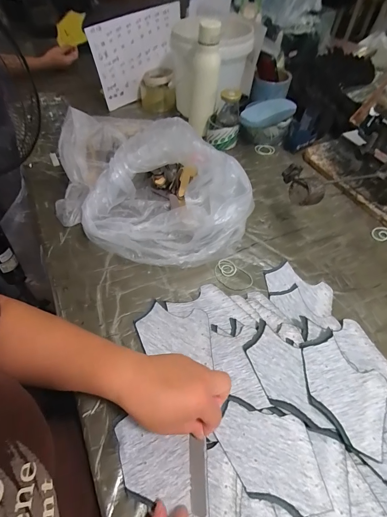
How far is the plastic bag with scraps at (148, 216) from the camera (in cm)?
55.1
